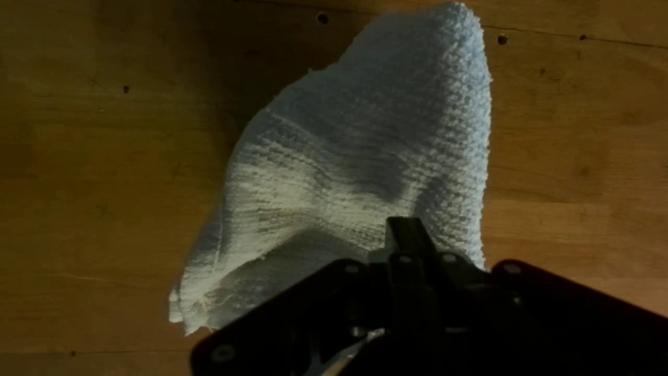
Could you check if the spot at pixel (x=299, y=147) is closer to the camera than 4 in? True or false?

False

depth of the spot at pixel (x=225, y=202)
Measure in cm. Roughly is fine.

19 cm

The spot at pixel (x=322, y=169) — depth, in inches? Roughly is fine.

8 in

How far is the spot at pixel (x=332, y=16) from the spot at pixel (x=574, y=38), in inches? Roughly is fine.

9 in

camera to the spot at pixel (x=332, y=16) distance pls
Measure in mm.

317 mm

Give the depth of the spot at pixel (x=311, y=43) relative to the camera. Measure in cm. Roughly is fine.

32 cm

